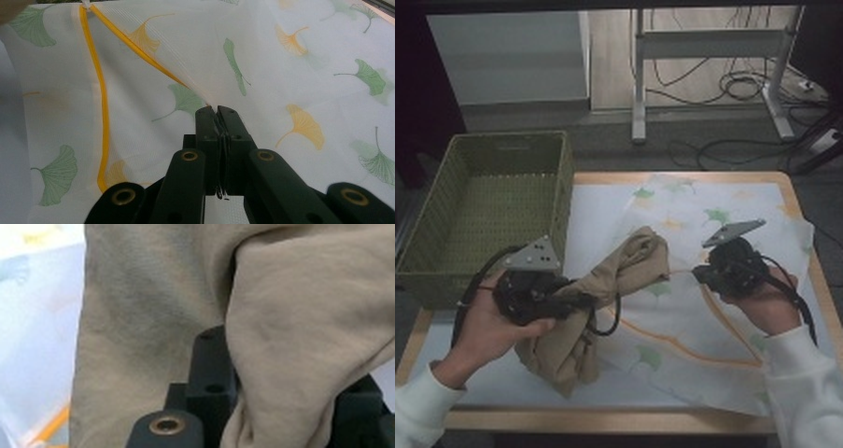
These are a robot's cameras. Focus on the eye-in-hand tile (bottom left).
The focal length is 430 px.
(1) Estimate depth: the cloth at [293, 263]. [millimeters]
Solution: Approximately 79 mm.
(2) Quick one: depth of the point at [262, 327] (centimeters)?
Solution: I'd estimate 7.9 cm.
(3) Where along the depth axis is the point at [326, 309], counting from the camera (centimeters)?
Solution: 7.5 cm or so.
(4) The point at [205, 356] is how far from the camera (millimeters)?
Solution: 97 mm, roughly.
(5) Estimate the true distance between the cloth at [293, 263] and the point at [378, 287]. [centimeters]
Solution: Roughly 1.6 cm.
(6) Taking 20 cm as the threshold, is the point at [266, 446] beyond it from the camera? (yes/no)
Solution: no
